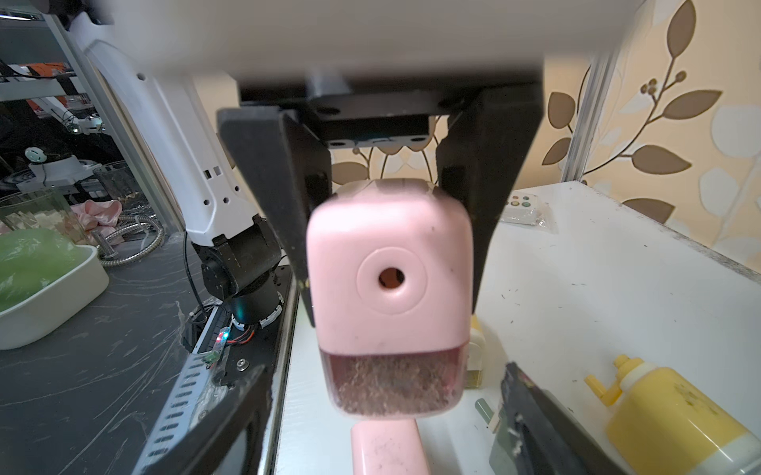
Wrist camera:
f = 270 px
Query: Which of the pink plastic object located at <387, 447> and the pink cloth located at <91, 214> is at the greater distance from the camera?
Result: pink cloth
